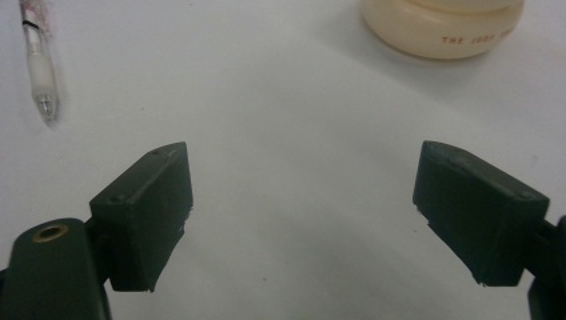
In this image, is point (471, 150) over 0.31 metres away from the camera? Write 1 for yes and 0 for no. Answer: 0
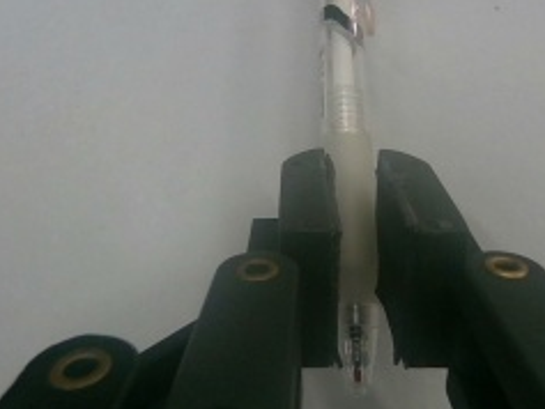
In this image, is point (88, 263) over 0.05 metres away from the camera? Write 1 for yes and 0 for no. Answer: 1
